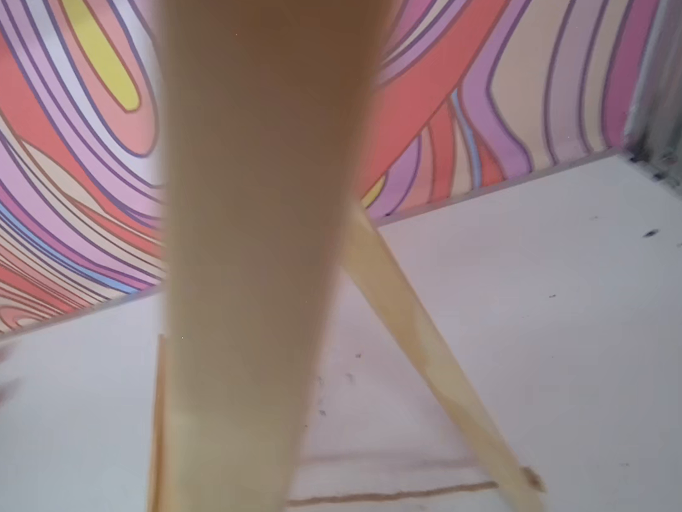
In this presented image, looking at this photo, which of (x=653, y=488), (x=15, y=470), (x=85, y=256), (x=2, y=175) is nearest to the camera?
(x=653, y=488)

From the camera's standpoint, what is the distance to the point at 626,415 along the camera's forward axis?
30.1 cm

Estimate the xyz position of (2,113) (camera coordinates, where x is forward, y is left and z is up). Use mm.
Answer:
(349, 327, 134)

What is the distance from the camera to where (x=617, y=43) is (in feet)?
1.511

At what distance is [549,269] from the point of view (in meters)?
0.395

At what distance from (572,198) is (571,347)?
0.528ft

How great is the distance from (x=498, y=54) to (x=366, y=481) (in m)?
0.359

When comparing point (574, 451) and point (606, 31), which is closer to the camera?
point (574, 451)

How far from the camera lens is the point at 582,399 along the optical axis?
0.310 m

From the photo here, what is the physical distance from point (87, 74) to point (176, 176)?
1.360 ft

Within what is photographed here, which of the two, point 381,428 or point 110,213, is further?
point 110,213

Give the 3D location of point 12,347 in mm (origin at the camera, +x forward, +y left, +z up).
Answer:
(425, 404, -103)

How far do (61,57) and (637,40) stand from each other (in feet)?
1.649

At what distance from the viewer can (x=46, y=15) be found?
32.4 cm

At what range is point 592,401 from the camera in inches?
12.16

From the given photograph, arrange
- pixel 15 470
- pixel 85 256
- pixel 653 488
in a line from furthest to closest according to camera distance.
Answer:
pixel 85 256 > pixel 15 470 > pixel 653 488

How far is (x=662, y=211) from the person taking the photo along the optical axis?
0.422m

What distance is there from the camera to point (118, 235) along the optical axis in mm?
446

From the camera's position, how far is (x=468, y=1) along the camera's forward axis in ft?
1.344

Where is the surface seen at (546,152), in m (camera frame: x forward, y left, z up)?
(0.510, -0.193, 0.093)

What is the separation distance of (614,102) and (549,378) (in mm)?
289

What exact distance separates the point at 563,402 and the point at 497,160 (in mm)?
262
